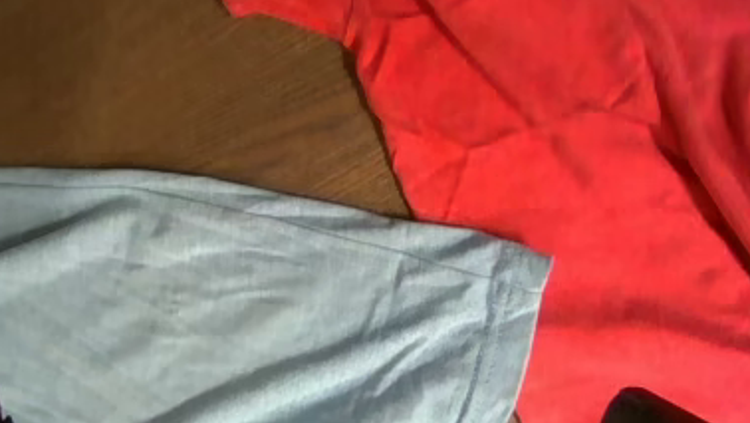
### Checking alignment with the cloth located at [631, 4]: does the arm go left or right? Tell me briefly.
From what I can see, right.

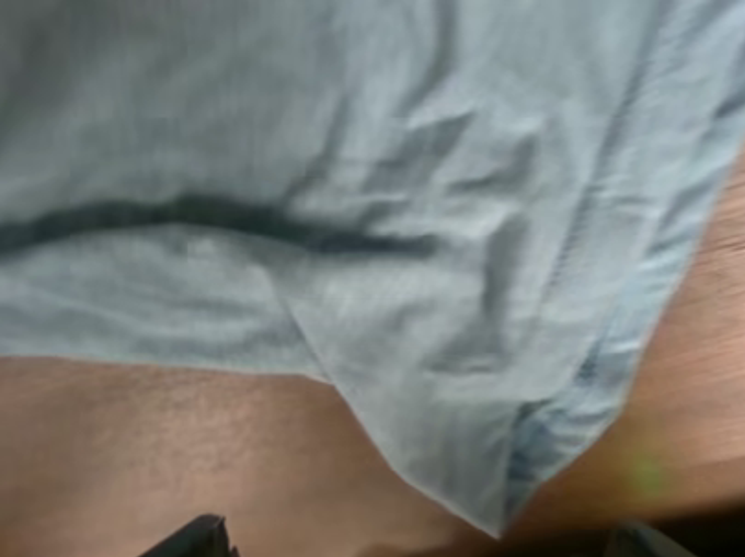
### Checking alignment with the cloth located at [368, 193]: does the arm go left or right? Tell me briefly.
From what I can see, left.

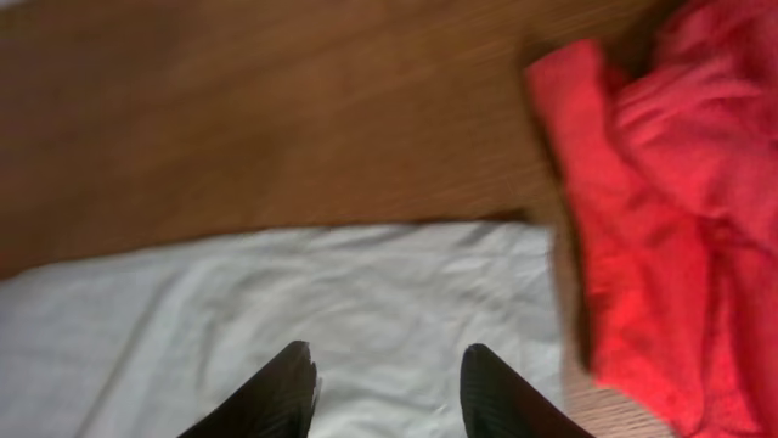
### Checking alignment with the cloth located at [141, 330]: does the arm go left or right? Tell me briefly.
From what I can see, left.

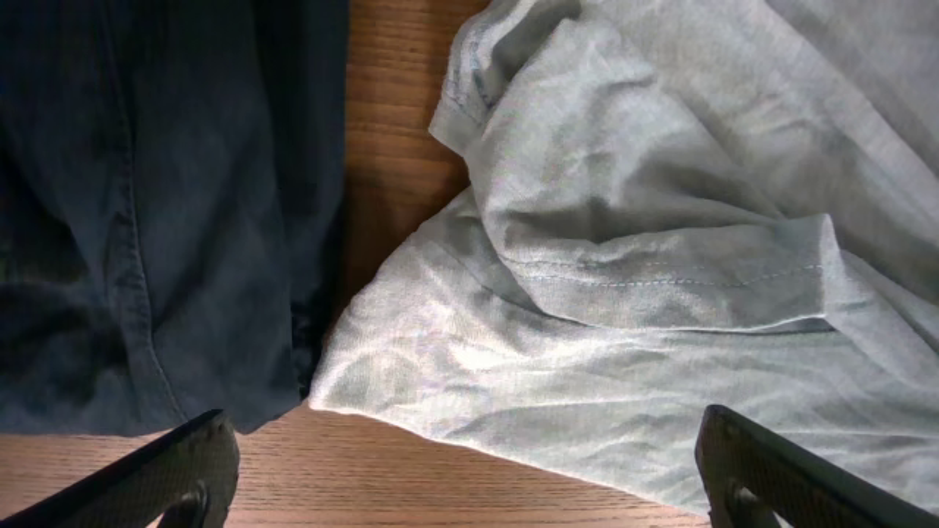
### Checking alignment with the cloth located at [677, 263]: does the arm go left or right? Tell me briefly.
From what I can see, right.

